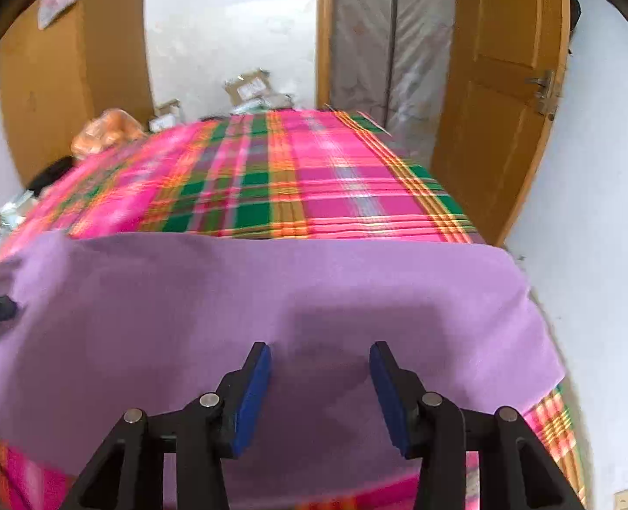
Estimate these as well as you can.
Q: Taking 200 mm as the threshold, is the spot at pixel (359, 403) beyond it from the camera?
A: No.
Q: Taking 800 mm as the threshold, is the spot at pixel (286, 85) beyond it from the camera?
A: Yes.
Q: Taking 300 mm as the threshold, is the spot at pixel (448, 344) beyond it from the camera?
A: No.
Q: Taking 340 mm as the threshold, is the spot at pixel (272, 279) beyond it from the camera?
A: No.
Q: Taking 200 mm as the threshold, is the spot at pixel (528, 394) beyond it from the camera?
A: No.
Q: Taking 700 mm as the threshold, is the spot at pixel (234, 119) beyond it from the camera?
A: No.
